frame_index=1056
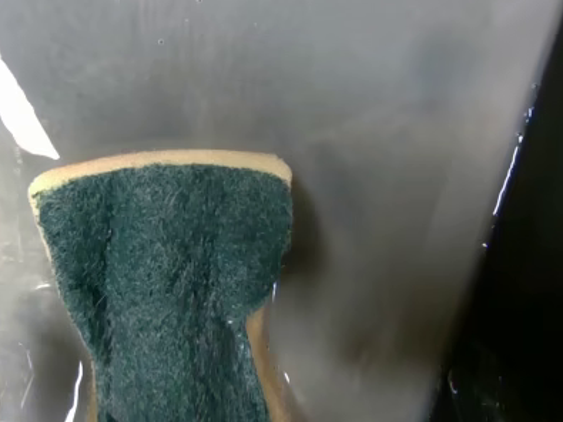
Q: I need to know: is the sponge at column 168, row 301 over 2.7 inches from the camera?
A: yes
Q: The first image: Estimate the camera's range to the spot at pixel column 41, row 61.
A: Seen from the camera, the spot at pixel column 41, row 61 lies at a depth of 4.1 inches.
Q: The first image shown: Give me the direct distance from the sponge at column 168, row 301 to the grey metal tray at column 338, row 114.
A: Taking depth into account, the sponge at column 168, row 301 and the grey metal tray at column 338, row 114 are 2.5 inches apart.
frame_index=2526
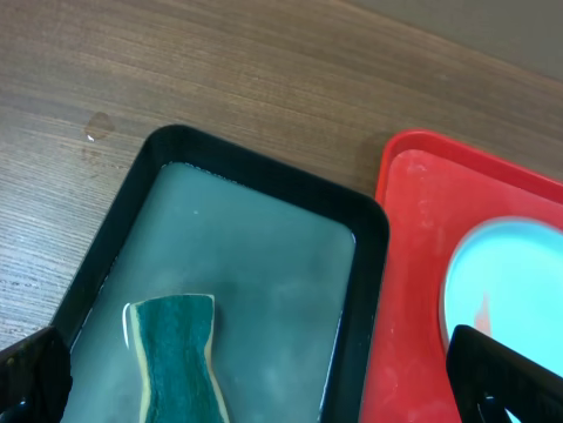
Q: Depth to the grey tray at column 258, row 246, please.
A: From where the picture was taken, the grey tray at column 258, row 246 is about 11.5 inches away.
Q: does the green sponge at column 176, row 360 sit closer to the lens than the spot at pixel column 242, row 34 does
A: yes
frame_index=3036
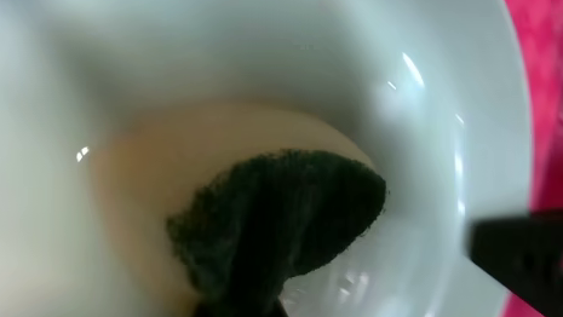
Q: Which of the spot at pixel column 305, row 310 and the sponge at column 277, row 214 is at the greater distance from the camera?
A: Of the two, the spot at pixel column 305, row 310 and the sponge at column 277, row 214, the farther is the spot at pixel column 305, row 310.
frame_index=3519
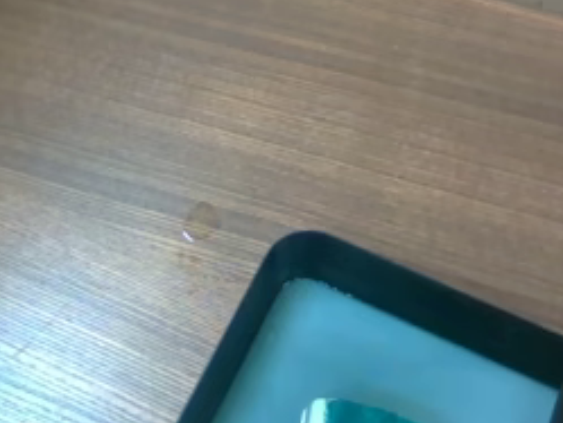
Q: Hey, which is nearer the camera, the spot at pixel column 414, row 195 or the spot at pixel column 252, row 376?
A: Between the spot at pixel column 252, row 376 and the spot at pixel column 414, row 195, the nearer to the camera turns out to be the spot at pixel column 252, row 376.
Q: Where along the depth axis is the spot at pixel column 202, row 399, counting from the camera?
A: The distance between the lens and the spot at pixel column 202, row 399 is 14.3 inches.
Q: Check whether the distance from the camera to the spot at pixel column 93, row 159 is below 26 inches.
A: yes
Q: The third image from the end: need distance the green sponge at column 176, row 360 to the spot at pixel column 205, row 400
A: The distance of the green sponge at column 176, row 360 from the spot at pixel column 205, row 400 is about 1.1 inches.
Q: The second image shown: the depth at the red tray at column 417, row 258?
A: Seen from the camera, the red tray at column 417, row 258 lies at a depth of 12.8 inches.
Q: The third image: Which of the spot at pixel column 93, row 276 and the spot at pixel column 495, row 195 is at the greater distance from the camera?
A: Of the two, the spot at pixel column 93, row 276 and the spot at pixel column 495, row 195, the farther is the spot at pixel column 495, row 195.
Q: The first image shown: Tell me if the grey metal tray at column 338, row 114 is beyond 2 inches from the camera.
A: yes
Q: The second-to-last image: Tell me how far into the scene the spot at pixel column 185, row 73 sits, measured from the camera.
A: The z-distance from the camera to the spot at pixel column 185, row 73 is 3.3 inches.
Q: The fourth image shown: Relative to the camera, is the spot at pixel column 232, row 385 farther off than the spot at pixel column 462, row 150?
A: no
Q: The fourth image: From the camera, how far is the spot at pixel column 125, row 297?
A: In camera coordinates, the spot at pixel column 125, row 297 has a depth of 16.3 inches.
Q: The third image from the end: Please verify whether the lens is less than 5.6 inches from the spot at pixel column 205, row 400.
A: no
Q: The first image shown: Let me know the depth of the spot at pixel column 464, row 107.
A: The spot at pixel column 464, row 107 is at a depth of 4.9 inches.
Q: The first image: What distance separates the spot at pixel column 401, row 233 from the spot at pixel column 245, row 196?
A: The Euclidean distance from the spot at pixel column 401, row 233 to the spot at pixel column 245, row 196 measures 2.1 inches.
